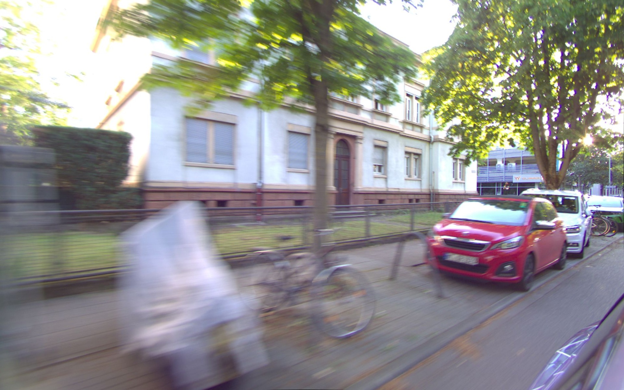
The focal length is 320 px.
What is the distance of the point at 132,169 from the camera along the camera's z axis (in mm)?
12087

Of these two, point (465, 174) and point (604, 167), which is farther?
point (604, 167)

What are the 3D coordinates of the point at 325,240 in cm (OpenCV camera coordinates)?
(46, 122, 836)

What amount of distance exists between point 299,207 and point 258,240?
21.0 ft

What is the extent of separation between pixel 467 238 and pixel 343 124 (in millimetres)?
11371

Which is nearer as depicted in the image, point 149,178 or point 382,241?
point 382,241

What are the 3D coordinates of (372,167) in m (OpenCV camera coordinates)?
(3.51, -1.23, 17.43)

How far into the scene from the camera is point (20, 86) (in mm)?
1947

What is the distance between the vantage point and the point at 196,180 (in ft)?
38.0

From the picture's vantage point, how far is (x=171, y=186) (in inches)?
426

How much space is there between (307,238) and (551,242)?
16.7 feet

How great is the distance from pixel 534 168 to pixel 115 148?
2168 inches

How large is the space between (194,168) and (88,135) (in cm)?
331

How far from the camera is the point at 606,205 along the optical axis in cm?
1457

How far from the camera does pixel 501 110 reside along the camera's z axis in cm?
1346

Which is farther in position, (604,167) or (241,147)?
(604,167)

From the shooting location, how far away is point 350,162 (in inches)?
659

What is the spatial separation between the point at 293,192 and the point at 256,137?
271 centimetres

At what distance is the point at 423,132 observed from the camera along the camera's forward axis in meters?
21.3

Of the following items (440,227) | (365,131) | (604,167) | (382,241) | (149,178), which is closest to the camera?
(440,227)

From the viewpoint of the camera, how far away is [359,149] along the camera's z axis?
656 inches

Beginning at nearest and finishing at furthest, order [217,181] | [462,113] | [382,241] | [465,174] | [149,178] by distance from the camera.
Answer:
[382,241] → [149,178] → [217,181] → [462,113] → [465,174]

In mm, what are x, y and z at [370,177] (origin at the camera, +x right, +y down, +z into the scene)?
(3377, -707, 17346)
